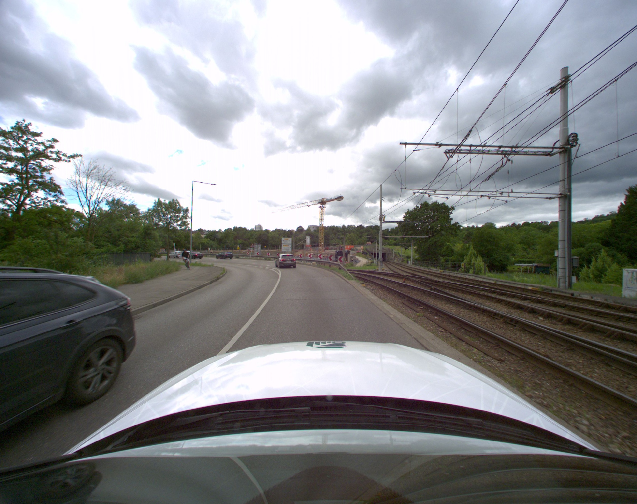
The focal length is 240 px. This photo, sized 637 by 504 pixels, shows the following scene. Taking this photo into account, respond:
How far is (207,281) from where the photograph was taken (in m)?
13.9

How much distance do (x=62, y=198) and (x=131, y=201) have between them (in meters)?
4.63

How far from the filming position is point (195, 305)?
8.00 meters

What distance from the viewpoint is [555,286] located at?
1261 cm

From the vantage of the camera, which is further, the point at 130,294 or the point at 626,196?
the point at 626,196

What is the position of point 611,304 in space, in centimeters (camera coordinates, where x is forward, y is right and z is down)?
(794, 961, 176)

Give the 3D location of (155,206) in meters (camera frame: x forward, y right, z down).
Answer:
(34.56, -24.28, -6.30)

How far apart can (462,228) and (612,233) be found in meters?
29.2

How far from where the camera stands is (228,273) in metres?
20.8

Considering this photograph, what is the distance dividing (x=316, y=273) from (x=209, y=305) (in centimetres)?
1197

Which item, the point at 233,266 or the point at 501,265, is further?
the point at 501,265

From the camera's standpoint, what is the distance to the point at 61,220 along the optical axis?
71.0 feet

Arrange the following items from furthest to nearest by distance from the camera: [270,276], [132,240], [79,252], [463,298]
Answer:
[132,240] → [270,276] → [79,252] → [463,298]

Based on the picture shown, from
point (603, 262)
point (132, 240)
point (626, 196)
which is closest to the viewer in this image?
point (132, 240)

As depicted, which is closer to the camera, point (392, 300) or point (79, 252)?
point (392, 300)

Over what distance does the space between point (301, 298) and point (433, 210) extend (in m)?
79.4

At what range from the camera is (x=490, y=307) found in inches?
309

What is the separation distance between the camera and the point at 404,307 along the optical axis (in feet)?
24.9

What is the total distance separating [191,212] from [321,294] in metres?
29.2

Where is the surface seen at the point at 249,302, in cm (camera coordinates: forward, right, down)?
(811, -251, 175)

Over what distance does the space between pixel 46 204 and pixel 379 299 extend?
30.4 metres

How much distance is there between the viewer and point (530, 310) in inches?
278

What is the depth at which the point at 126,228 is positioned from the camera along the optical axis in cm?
2320
